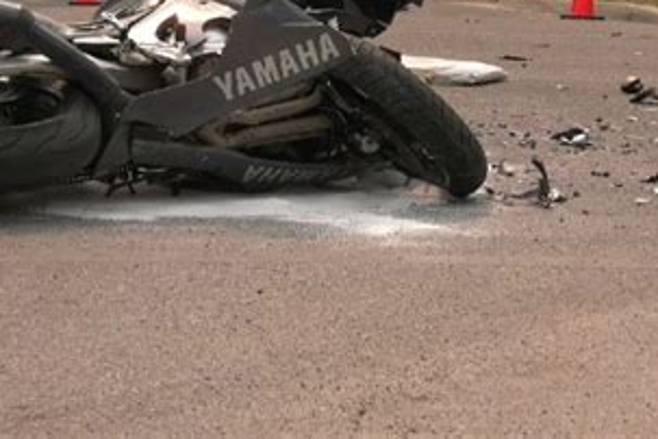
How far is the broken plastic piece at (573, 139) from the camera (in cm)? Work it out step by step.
Edges: (551, 135), (591, 143)
True size ≈ 22.4 cm
Apparent size = sqrt((591 - 551)^2 + (143 - 135)^2) = 41 px
Focal length ≈ 1460 px
Distance = focal length * true size / apparent size = 1460 * 22.4 / 41 = 797.7 cm
